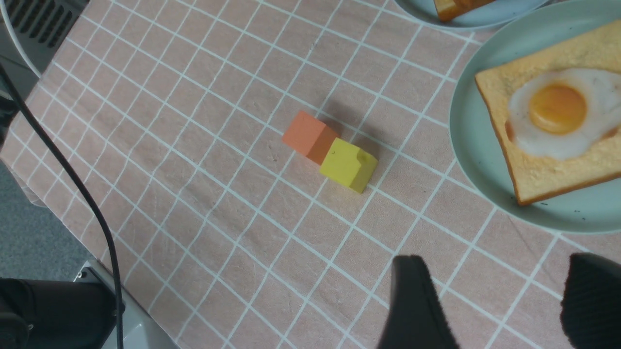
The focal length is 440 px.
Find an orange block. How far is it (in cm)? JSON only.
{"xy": [309, 136], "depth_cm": 40.6}
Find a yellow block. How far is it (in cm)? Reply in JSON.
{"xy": [348, 166], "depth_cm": 38.4}
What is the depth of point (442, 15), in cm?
40.3
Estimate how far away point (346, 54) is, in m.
0.452
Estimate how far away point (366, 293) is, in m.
0.386
